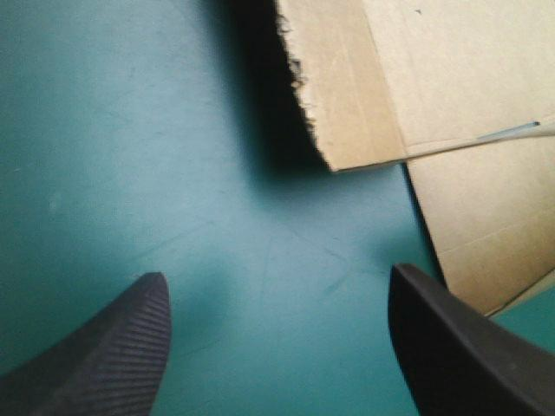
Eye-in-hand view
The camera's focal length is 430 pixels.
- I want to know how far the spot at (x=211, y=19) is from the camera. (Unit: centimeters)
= 23
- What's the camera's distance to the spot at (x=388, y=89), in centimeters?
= 26
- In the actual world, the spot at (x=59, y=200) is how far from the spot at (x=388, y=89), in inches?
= 8
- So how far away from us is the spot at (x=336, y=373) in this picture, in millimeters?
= 226
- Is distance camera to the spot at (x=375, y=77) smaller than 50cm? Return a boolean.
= True
